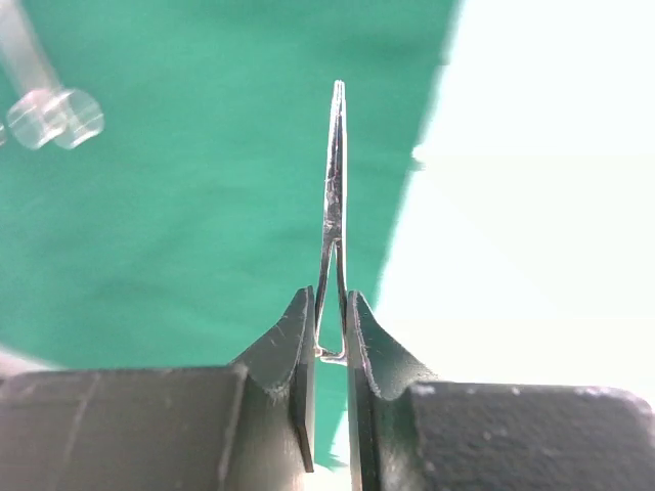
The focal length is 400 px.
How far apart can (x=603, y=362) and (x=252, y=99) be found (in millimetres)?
246

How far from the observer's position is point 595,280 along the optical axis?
0.206m

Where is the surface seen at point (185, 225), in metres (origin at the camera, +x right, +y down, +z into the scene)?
(-0.099, -0.017, 0.266)

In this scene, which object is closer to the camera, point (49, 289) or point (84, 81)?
point (84, 81)

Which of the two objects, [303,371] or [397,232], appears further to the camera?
[397,232]

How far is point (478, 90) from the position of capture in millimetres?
171

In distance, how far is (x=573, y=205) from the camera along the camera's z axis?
188 mm

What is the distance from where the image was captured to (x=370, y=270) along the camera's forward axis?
0.241 metres

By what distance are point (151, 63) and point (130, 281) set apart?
17.8 cm

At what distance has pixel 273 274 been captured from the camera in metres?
0.267

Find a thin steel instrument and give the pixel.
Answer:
(335,174)

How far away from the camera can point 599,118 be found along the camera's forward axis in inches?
6.49

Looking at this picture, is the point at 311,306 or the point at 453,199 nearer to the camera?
the point at 311,306

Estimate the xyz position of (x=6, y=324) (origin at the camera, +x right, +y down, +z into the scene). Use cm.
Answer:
(-35.6, 7.9, 43.0)

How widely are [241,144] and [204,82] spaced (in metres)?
0.036

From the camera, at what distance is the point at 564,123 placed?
0.556 feet

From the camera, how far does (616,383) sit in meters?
0.033

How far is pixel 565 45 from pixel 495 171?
5.7 centimetres
